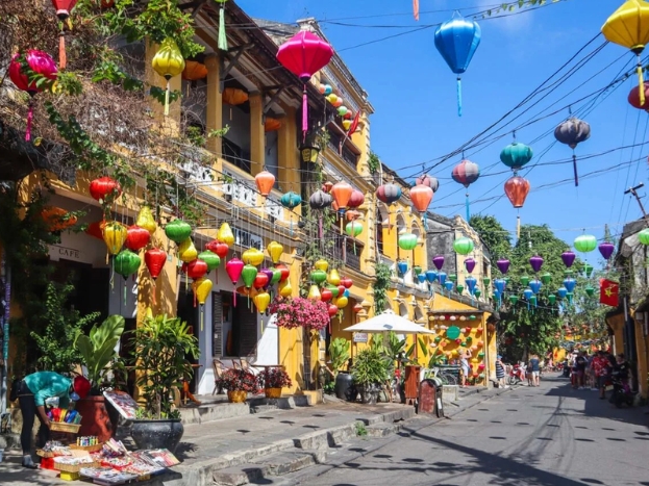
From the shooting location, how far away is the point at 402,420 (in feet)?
51.4

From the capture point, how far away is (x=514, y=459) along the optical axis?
32.5ft

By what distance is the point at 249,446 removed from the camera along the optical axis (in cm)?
991

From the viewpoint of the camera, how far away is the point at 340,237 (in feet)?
70.8

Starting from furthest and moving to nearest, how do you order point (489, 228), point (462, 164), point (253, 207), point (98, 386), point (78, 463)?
point (489, 228)
point (253, 207)
point (462, 164)
point (98, 386)
point (78, 463)

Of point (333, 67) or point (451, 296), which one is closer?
point (333, 67)

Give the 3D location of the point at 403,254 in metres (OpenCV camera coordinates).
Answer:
(3.58, 0.52, 30.19)

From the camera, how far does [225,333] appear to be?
1732 cm

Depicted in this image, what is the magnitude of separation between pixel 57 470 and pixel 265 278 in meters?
6.56

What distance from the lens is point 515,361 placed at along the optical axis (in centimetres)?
4746

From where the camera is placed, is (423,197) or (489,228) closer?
(423,197)

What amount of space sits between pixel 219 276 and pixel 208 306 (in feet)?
2.53

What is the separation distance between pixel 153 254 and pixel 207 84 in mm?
5548

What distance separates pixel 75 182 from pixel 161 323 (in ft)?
8.92

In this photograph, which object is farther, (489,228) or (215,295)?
(489,228)

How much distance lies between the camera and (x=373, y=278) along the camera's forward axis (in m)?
24.4

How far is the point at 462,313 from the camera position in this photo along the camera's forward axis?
32.7 meters

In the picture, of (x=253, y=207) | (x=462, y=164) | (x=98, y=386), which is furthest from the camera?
(x=253, y=207)

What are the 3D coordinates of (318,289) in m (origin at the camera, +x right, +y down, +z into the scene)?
(-0.16, 1.19, 16.87)

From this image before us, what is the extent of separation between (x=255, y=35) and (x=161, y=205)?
5.46 meters

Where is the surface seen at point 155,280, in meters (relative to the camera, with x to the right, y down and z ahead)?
(-3.19, 0.71, 12.60)

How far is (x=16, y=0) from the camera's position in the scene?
26.2ft

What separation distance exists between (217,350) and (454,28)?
10.9 metres
